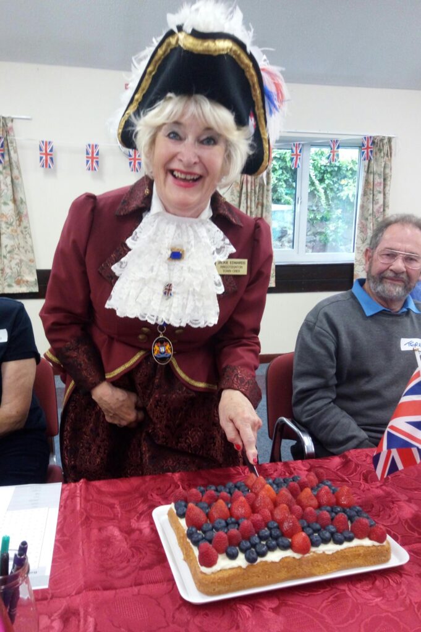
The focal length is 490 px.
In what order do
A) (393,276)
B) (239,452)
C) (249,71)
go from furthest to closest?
(393,276), (239,452), (249,71)

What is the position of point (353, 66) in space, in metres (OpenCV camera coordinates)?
(1.36, -2.38, 4.62)

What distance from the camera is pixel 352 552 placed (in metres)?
1.01

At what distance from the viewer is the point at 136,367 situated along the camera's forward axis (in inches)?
58.7

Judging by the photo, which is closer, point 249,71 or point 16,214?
point 249,71

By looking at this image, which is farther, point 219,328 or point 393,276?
point 393,276

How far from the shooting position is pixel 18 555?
2.40 feet

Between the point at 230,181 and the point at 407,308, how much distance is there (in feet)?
3.93

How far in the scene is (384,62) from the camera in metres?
4.59

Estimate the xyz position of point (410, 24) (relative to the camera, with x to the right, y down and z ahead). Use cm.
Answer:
(160, -234, 390)

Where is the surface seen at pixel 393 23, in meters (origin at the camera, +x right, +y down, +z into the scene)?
(1.46, -2.33, 3.87)

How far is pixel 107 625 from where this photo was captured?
857 millimetres

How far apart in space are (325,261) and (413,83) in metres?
2.06

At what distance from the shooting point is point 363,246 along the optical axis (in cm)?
551

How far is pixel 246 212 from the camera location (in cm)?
506

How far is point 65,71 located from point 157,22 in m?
1.13

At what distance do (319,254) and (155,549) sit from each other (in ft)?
16.4

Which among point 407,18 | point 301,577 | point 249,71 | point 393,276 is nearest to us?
point 301,577

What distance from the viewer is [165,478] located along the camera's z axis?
1.35 m

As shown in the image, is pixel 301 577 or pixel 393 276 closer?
pixel 301 577

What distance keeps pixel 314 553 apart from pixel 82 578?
467 mm

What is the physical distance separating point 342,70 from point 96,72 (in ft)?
7.70

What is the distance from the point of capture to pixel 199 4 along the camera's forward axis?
124cm
